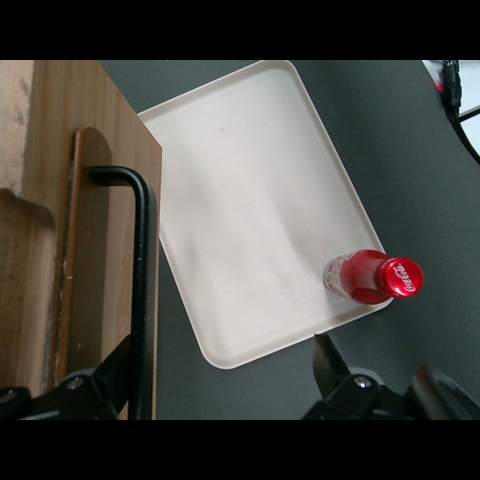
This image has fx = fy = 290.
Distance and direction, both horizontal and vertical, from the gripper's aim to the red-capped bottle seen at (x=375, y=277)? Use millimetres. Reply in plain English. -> Adjust 109 mm right and 17 mm up.
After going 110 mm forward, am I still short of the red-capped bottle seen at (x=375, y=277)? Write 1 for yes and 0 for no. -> 0
